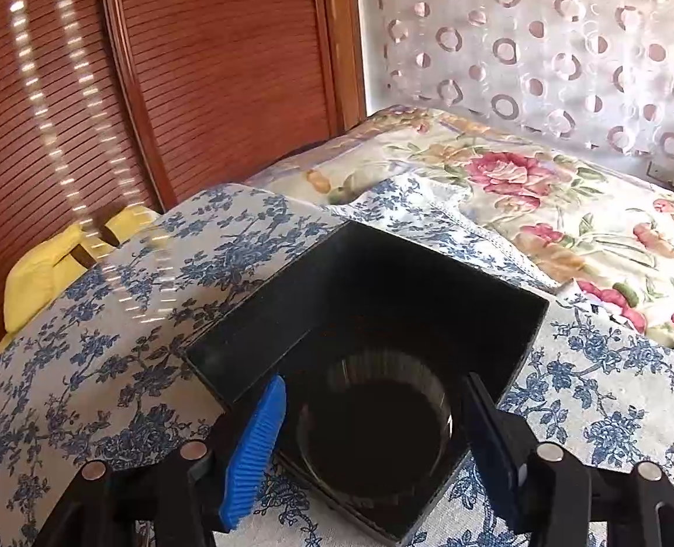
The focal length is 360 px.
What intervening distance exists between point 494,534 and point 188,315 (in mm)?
249

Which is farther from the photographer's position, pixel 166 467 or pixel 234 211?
pixel 234 211

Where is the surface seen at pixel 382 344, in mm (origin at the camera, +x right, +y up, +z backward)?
(27, -42, -210)

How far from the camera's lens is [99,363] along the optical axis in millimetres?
237

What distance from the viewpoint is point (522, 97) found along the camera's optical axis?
5.088 ft

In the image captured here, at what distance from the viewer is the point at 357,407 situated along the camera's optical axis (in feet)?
0.60

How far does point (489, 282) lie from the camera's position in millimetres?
166

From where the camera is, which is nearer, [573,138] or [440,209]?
[440,209]

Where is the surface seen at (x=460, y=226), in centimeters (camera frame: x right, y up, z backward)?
(26.4, 10.4, -74.1)

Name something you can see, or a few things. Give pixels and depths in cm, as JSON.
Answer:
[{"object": "blue floral cloth", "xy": [82, 366], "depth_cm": 23.6}, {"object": "open black box", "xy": [256, 329], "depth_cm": 19.0}]

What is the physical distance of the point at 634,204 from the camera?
760mm

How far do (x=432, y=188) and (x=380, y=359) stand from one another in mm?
759

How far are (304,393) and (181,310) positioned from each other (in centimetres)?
13.5

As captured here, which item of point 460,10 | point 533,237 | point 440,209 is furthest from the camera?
point 460,10

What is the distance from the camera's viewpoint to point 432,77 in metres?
1.81

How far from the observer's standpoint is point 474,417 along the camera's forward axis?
0.09 metres

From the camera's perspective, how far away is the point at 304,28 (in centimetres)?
99.0

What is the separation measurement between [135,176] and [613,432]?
1002 millimetres
